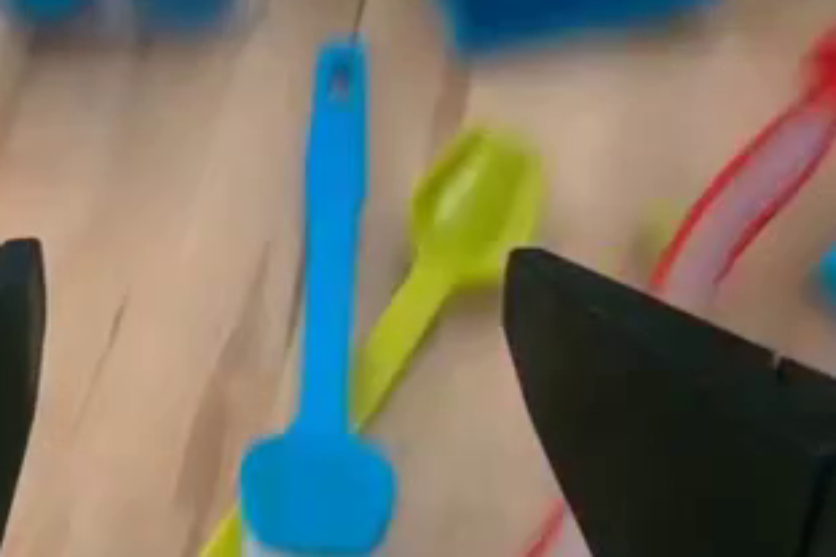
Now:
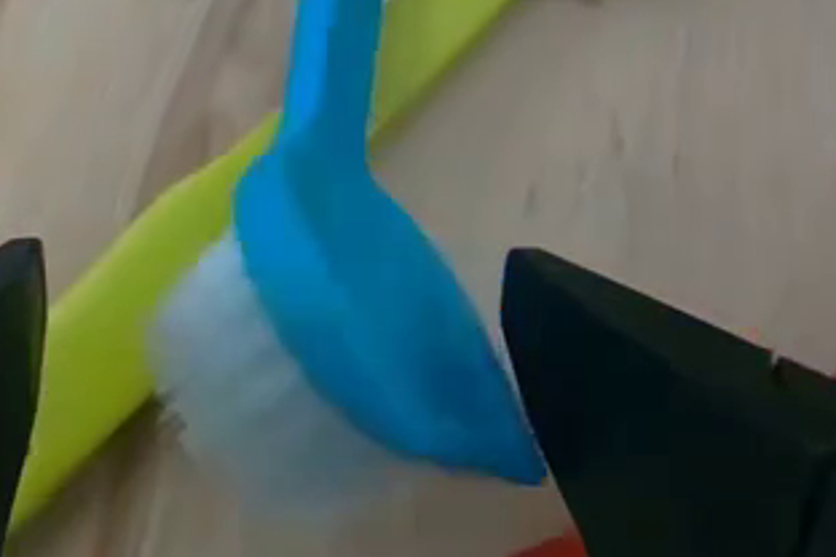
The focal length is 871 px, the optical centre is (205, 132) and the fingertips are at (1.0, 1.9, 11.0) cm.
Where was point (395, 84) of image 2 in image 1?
[363, 400]
